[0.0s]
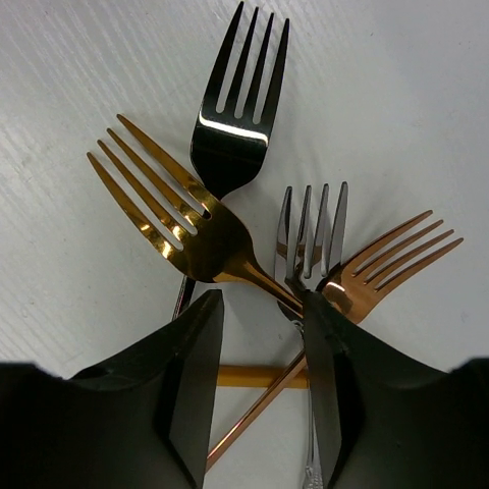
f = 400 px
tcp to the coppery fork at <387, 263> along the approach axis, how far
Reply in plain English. Ignoring sideways offset, the coppery fork at <387, 263> is ahead of the fingertips along the tool axis by 0.7 inches.
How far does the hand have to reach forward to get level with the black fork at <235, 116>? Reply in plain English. The forward offset of the black fork at <235, 116> from the gripper's fingertips along the gripper's axis is 1.4 inches.
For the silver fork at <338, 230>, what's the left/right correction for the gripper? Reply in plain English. In the left-right direction, the silver fork at <338, 230> is displaced from the claw by 1.2 inches right.
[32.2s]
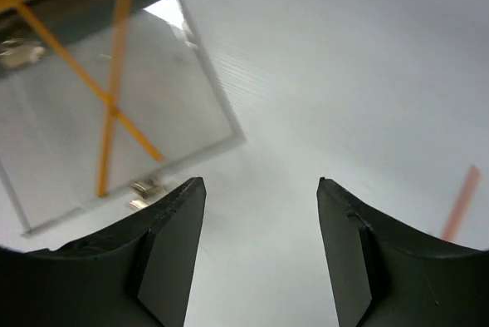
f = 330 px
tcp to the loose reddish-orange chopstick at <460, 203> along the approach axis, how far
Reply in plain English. The along-axis distance from the fingertips to the loose reddish-orange chopstick at <460, 203> works out to 3.7 inches.
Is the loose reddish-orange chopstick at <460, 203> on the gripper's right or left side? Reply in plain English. Relative to the end effector, the loose reddish-orange chopstick at <460, 203> falls on the right.
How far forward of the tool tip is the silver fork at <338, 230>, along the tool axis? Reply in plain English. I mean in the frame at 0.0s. Looking down the gripper's axis, the fingertips are behind the silver fork at <338, 230> by 0.9 inches.
